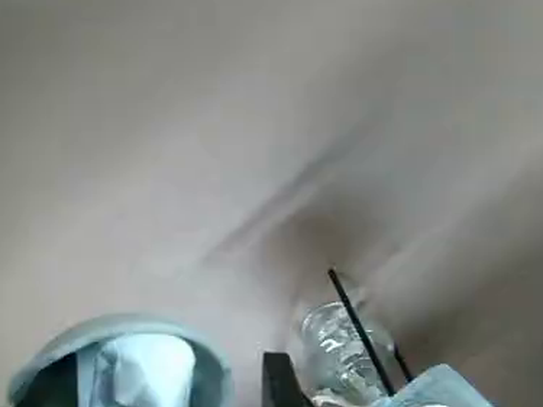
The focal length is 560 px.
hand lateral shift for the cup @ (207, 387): right: 1cm
